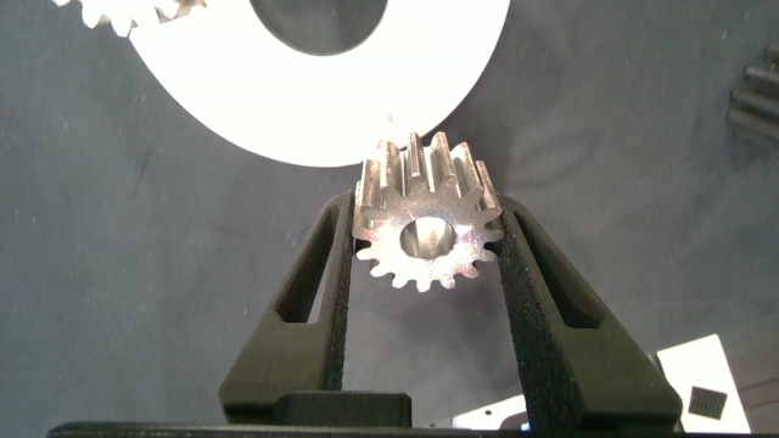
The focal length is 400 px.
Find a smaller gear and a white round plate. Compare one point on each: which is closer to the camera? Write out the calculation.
Smaller gear: pixel (419, 192), depth ≈ 10.0 cm
White round plate: pixel (364, 104), depth ≈ 16.2 cm
Compare the depths: 10.0 < 16.2
Closer: smaller gear
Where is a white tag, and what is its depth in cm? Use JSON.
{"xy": [718, 383], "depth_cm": 34.4}
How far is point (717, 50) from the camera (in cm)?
16.9
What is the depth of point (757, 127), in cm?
19.2
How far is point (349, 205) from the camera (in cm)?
11.4
